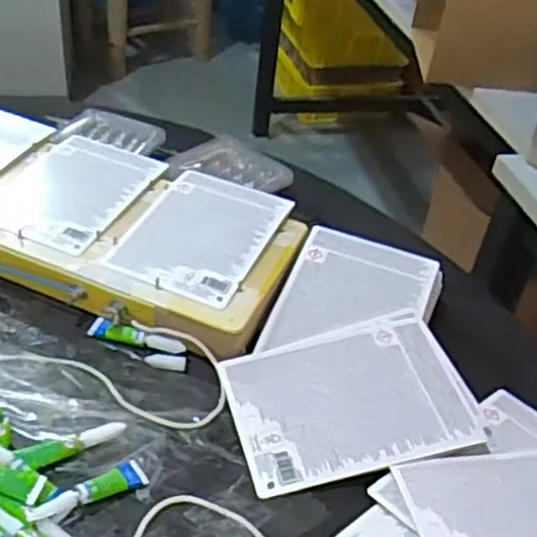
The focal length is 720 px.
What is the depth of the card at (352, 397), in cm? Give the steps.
Edge pixels: (236, 434), (461, 376)
Real size ≈ 17.3 cm
Apparent size = √((461 − 236)² + (434 − 376)²) = 232 px
Distance from the camera = focal length × real size ÷ apparent size = 720 × 17.3 ÷ 232 = 53.7 cm
